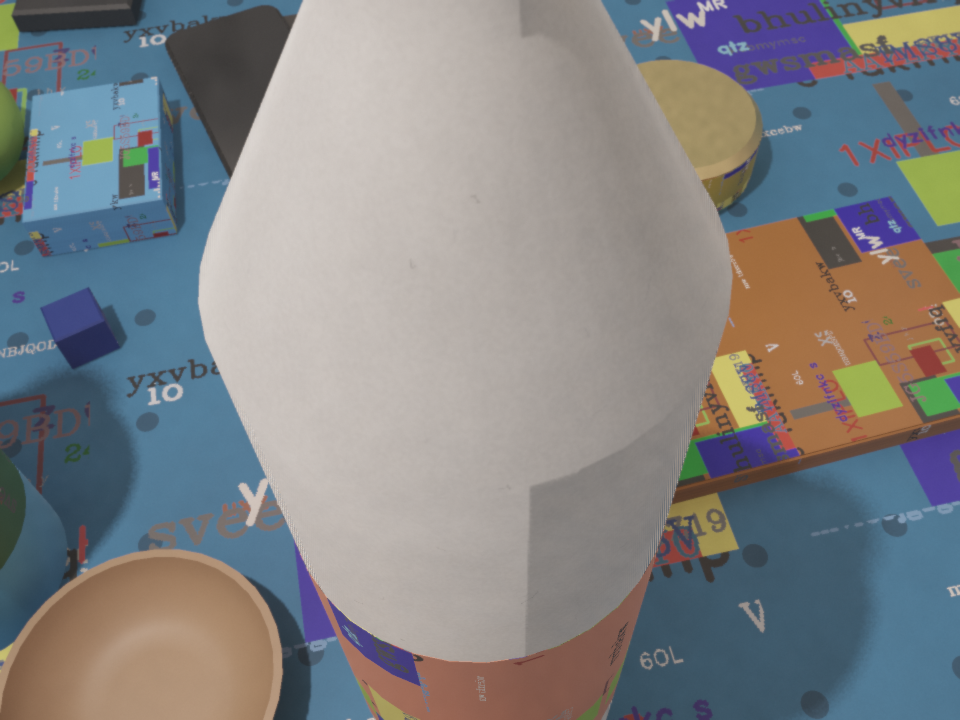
The distance between the lens and pixel [24, 53] is 56.3 centimetres.
The photo places pixel [577, 284] at a depth of 12.7 centimetres.
In camera coordinates, the box @ [100, 167] has a depth of 47.1 centimetres.
The camera sees the cube @ [79, 328] at a depth of 42.0 centimetres.
Looking through the camera, pixel [482, 333] is about 12.6 centimetres away.
